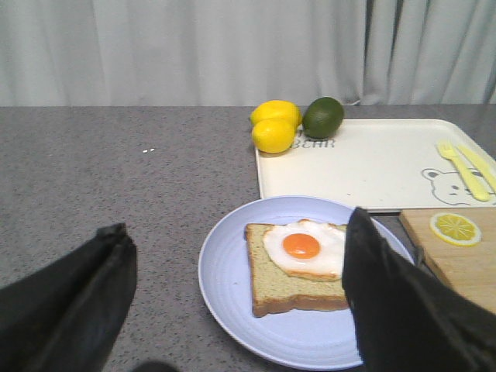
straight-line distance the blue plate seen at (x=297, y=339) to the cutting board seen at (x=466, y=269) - 20.3 centimetres.
